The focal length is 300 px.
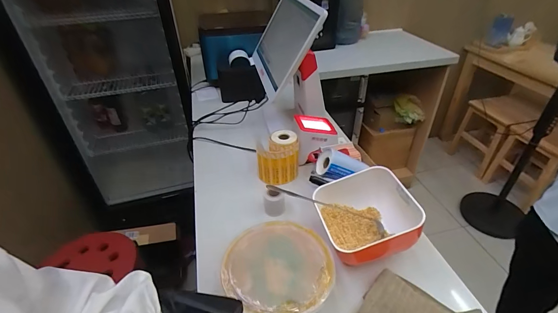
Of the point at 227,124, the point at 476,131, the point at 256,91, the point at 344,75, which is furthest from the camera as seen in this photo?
the point at 476,131

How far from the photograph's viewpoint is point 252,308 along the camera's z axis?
409 mm

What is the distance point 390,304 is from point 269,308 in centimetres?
20.6

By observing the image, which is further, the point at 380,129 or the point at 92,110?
the point at 380,129

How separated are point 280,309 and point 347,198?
0.299 m

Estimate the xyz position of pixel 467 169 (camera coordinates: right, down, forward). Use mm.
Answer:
(1350, 92, 2159)

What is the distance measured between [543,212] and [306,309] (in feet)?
2.561

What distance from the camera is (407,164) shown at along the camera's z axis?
6.409ft

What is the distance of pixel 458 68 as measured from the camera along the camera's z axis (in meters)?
2.065

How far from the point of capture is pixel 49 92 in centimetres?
129.9

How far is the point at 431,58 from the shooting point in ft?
4.683

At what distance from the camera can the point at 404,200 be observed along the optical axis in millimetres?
561

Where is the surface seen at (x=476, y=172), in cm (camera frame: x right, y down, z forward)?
(137.3, 11.3, 209.9)

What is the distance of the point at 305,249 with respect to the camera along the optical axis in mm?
486

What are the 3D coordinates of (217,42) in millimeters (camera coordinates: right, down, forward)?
(-229, -424, 1127)

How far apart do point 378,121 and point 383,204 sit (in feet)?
4.408

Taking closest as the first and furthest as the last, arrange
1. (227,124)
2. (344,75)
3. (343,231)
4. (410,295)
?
(410,295), (343,231), (227,124), (344,75)

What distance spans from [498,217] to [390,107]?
0.909 metres

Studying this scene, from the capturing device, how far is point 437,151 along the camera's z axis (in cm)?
224.5

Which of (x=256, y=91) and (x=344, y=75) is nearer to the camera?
(x=256, y=91)

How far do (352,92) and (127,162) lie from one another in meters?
1.368

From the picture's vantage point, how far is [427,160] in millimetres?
2186
